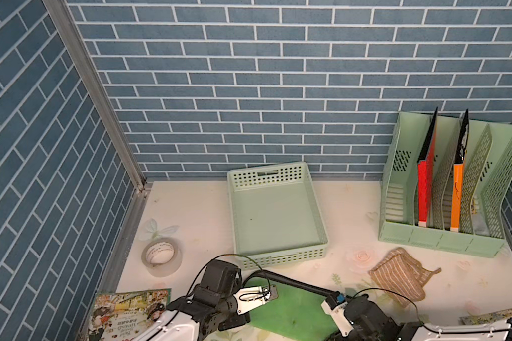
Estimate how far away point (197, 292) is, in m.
0.690
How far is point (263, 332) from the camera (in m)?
0.894
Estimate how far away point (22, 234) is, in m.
0.735
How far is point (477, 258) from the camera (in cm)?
105.0
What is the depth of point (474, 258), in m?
1.049
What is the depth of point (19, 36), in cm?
74.3
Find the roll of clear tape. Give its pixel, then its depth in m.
(162, 257), 1.030 m
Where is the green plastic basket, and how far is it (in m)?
(276, 219), 1.127 m
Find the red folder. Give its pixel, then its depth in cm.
(424, 172), 88.8 cm
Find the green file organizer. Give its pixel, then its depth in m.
(453, 177), 0.867 m
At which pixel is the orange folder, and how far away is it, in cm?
(459, 165), 84.7 cm
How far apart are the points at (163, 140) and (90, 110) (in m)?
0.216
